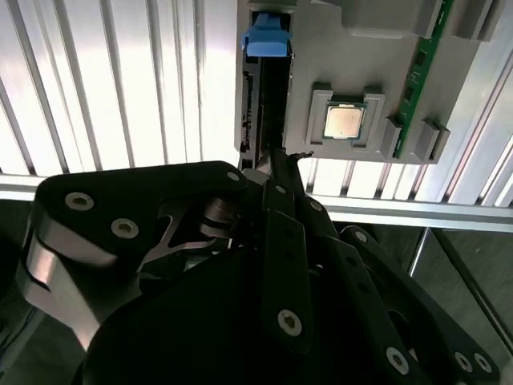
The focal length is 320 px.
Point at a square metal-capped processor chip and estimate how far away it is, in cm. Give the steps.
Position in the image: (346, 120)
Endpoints: (341, 138), (346, 104)
Apparent size = √((346 − 341)² + (138 − 104)²) = 34 px
Actual size ≈ 3.2 cm
Distance = focal length × actual size ÷ apparent size = 320 × 3.2 ÷ 34 = 30.1 cm
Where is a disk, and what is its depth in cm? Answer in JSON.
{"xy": [259, 97], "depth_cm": 15.0}
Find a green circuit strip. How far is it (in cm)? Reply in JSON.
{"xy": [424, 71], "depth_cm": 25.7}
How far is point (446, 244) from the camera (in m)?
1.08
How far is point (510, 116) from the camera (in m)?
0.31
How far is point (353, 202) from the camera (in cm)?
36.9
